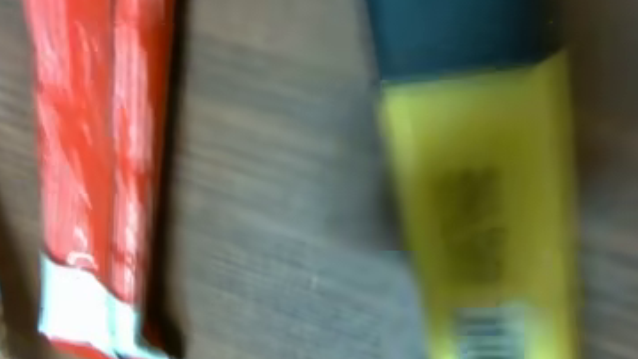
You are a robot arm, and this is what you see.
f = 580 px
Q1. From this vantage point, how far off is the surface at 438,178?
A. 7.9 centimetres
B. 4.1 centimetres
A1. A

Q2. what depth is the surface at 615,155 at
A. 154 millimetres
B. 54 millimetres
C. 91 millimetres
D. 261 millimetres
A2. C

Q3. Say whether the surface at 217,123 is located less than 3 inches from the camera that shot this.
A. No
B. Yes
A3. A

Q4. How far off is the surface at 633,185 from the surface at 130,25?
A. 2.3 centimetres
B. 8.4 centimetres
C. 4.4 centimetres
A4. B

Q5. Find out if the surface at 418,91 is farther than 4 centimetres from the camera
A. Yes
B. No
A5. A

